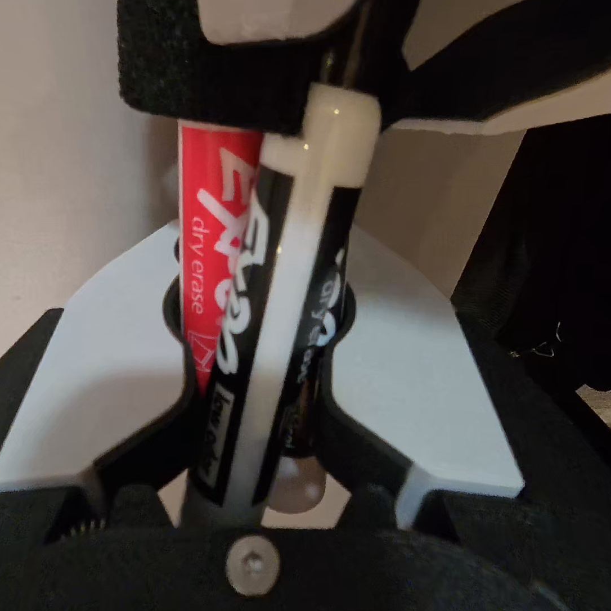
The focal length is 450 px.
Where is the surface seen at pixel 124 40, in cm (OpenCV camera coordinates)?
(-2.8, -4.0, 6.2)

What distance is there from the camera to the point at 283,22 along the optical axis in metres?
0.046

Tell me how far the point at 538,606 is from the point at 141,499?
0.046 m

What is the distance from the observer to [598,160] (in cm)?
25.1

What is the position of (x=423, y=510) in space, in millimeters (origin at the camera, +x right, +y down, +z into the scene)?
(16, 28, 70)

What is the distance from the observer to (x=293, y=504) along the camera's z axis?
0.111 meters

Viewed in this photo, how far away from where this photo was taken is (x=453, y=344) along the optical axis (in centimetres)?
8.9

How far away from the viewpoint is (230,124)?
0.063m

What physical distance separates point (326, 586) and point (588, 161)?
27.4 cm

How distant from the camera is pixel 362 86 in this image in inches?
2.40

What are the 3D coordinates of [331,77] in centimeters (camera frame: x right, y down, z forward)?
(0.3, -3.2, 6.0)

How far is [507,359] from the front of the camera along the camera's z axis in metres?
0.087

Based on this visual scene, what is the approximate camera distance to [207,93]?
0.199 ft

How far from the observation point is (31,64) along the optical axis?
0.101 meters
